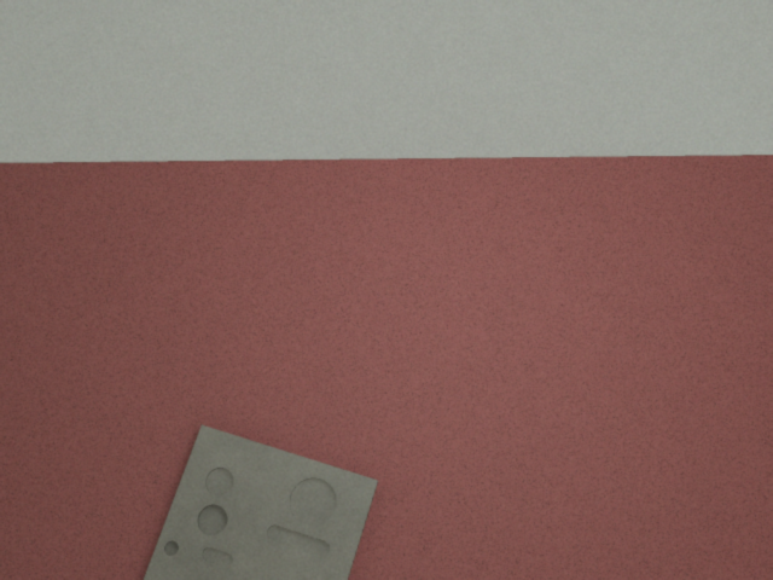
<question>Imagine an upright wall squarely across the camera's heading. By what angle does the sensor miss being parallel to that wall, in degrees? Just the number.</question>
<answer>72</answer>
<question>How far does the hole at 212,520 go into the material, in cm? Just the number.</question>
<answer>0.8</answer>
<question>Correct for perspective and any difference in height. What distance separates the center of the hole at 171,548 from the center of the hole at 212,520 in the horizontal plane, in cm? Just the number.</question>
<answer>5.3</answer>
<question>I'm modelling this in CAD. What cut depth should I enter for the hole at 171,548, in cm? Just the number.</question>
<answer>0.6</answer>
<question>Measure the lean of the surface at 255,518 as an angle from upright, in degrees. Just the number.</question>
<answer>90</answer>
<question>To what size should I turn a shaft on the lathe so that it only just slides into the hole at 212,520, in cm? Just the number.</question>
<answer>3.4</answer>
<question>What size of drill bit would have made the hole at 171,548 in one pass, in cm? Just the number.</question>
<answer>1.6</answer>
